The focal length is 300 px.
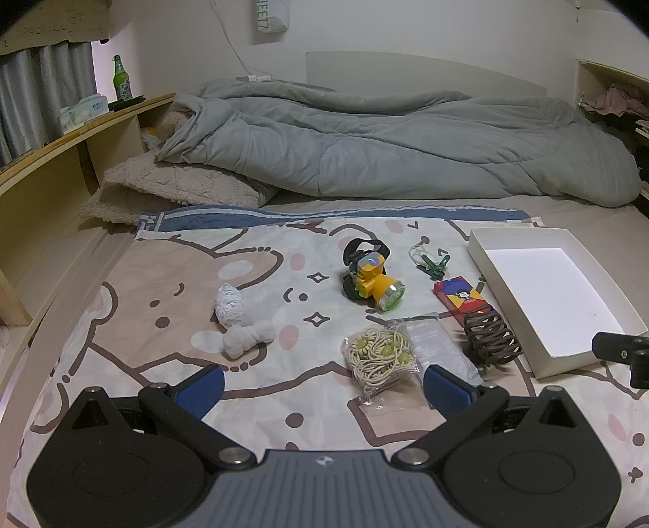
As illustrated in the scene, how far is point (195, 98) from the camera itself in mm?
604

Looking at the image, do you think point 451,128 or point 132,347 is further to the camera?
point 451,128

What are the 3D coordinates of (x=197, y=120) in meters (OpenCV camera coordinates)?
(-0.291, -0.405, 0.564)

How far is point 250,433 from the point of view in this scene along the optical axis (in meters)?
0.305

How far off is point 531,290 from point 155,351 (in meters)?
0.620

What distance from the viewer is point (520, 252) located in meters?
0.531

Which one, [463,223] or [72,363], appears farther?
[463,223]

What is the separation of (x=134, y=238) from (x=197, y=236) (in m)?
0.195

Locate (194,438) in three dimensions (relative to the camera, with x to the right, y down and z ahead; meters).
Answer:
(-0.033, 0.035, 0.066)

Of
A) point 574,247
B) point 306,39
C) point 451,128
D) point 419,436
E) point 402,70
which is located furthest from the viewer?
point 402,70

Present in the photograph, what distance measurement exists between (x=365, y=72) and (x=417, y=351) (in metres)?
1.120

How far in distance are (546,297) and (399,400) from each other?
1.138 ft

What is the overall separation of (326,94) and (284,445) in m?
0.975

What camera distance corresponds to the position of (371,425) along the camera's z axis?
0.307m

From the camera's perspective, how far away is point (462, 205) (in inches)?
28.00

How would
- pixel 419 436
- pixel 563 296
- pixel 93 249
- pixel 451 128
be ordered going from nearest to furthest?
pixel 419 436 < pixel 563 296 < pixel 93 249 < pixel 451 128

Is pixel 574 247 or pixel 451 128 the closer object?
pixel 574 247

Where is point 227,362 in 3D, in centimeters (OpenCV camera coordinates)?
(-12.9, 8.5, 38.1)

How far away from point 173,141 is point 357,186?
1.499 feet

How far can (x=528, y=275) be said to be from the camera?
18.96 inches

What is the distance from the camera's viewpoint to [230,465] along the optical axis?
58mm

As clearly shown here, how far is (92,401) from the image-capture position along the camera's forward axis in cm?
7.1

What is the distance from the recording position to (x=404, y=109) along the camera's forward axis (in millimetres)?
891
